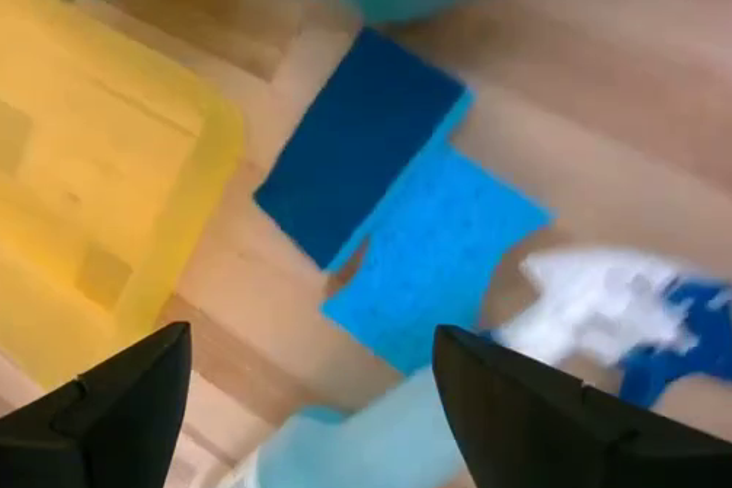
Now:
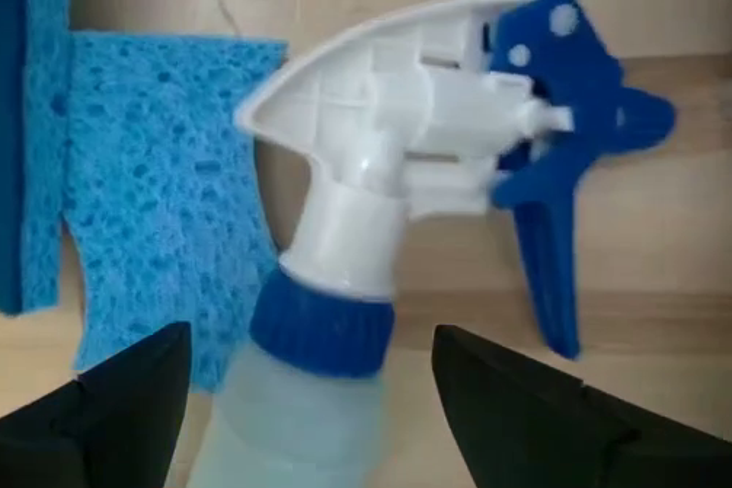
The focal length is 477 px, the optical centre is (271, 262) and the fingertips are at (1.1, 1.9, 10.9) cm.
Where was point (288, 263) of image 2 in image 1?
[505, 334]
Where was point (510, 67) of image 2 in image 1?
[678, 303]
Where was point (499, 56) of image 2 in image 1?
[676, 296]
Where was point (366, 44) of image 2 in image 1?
[610, 260]
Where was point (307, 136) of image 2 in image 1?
[554, 284]
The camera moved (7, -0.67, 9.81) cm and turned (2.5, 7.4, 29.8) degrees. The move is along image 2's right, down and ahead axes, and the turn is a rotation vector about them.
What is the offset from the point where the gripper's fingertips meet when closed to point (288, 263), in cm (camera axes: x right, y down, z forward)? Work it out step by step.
In image 1: (505, 334)
Lens distortion: small
Corrected for the turn = (505, 334) rotated by (-2.5, -7.4, -29.8) degrees = (445, 246)
Shift in x = 445 - 288 = 157 px
Pixels from centre = 445 - 271 = 174 px
Depth = (focal length × move right - pixels from centre × move ahead) / shift = (477 × 7 - 174 × 9.81) / 157 = (3339 - 1706.94) / 157 = 1632.06 / 157 = 10.4 cm
Right of the camera = (x - centre x) × depth / focal length = (288 - 271) × 10.4 / 477 = 0.4 cm
Down from the camera = (y - centre y) × depth / focal length = (263 - 262) × 10.4 / 477 = 0.0 cm
From the fingertips = (right, down, depth) - fingertips = (0.4, 0.0, 10.4) - (1.1, 1.9, 10.9) = (-0.7, -1.9, -0.5) cm
Between the fingers? no
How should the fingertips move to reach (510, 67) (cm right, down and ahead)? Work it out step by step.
In image 1: (678, 303)
Lens distortion: small
Corrected for the turn = (678, 303) rotated by (-2.5, -7.4, -29.8) degrees = (558, 145)
Shift in y = 145 - 67 = 78 px
Pixels from centre = 145 - 262 = -117 px
Depth = (focal length × move down - pixels from centre × move ahead) / shift = (477 × (-0.67) - (-117) × 9.81) / 78 = (-319.59 - (-1147.77)) / 78 = 828.18 / 78 = 10.6 cm
Right of the camera = (x - centre x) × depth / focal length = (510 - 271) × 10.6 / 477 = 5.3 cm
Down from the camera = (y - centre y) × depth / focal length = (67 - 262) × 10.6 / 477 = -4.3 cm
From the fingertips = (right, down, depth) - fingertips = (5.3, -4.3, 10.6) - (1.1, 1.9, 10.9) = (4.2, -6.2, -0.3) cm
Between the fingers? no
